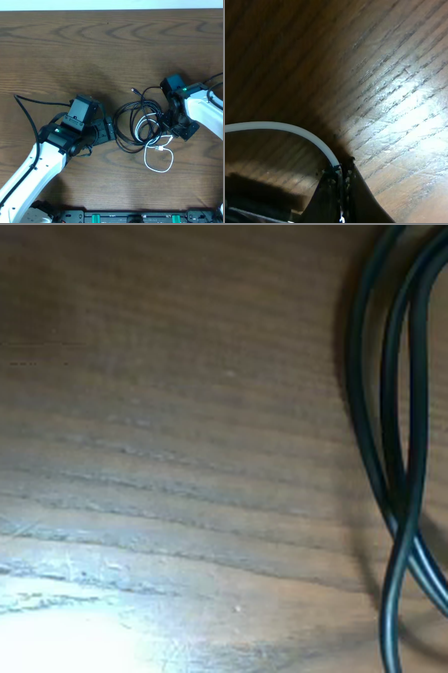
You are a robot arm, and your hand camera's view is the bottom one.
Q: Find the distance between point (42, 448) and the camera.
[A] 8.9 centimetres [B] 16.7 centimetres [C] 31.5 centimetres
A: B
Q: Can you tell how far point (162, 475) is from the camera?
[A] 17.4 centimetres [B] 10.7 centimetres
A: A
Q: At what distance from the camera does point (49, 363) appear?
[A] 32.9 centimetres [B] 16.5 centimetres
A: B
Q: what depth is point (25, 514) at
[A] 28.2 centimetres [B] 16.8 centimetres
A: B
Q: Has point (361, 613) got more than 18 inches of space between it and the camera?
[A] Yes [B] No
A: B
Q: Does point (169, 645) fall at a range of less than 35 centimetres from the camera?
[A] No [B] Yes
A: B
